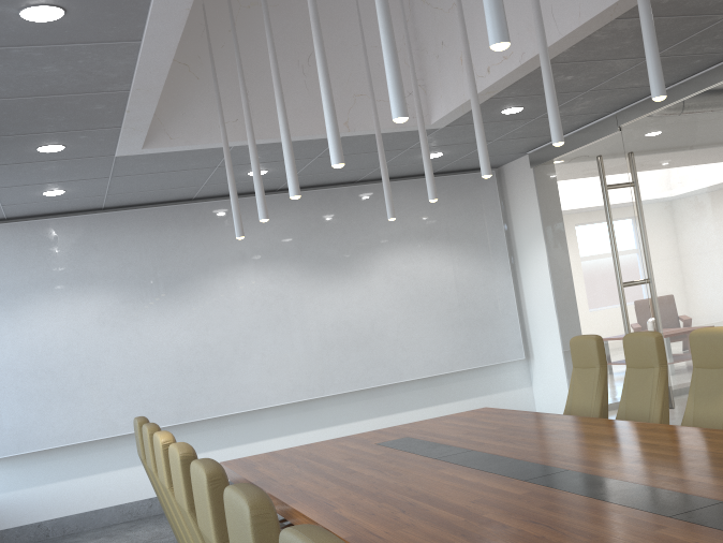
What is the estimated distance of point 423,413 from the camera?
11.9 m

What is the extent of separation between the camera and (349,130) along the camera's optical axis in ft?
28.2

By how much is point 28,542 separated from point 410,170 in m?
5.99

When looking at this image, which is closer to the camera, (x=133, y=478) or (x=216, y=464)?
(x=216, y=464)

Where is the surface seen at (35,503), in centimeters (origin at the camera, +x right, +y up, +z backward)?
(-353, -253, -1053)

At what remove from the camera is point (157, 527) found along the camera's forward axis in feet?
33.1

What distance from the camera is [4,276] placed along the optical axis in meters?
10.5

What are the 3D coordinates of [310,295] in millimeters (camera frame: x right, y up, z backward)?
(-603, -290, -11425)

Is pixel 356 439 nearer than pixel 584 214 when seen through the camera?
Yes

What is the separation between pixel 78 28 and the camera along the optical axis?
16.3ft

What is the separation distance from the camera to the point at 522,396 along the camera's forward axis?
1234cm

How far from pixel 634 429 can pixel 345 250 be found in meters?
6.38

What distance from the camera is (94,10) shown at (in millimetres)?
4759

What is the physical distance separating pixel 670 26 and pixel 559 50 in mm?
790

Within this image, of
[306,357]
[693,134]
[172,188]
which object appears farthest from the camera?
[306,357]

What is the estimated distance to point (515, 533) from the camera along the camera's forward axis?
3643 mm

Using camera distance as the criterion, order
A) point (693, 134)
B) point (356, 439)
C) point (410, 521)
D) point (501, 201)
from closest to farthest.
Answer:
point (410, 521) → point (356, 439) → point (693, 134) → point (501, 201)

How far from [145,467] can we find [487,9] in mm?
4263

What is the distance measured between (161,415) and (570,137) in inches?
218

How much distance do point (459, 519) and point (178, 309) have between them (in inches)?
291

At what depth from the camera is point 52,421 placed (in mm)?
10468

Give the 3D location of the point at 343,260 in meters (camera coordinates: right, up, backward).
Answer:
(-0.21, 0.13, -11.59)

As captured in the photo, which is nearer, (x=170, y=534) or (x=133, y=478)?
(x=170, y=534)
